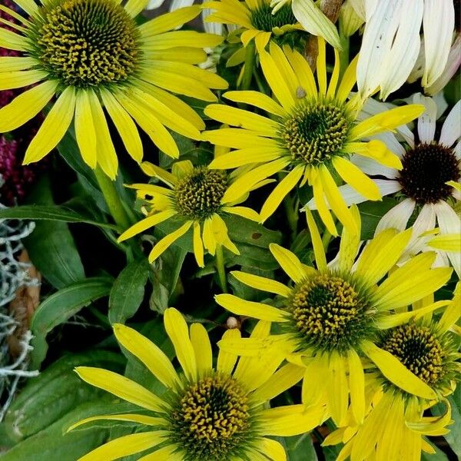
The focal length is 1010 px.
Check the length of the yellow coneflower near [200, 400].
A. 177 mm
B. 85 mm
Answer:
B.
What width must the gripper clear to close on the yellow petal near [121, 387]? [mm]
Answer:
7 mm
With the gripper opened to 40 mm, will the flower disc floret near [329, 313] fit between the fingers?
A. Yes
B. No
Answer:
A.
